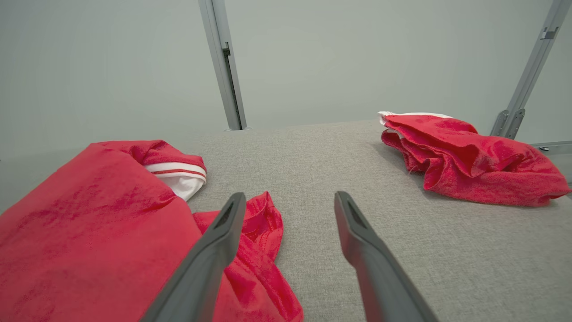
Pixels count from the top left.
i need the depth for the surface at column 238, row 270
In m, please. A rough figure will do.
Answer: Close to 0.15 metres.
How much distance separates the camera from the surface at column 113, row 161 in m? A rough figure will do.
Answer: Estimated at 0.21 metres.
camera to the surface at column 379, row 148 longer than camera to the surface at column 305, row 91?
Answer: No
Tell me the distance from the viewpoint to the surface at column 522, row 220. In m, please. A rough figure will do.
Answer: I'd say 0.21 metres.
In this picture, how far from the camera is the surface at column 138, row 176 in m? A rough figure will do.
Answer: 0.21 metres, roughly.
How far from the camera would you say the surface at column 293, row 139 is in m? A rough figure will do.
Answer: That's 0.39 metres.
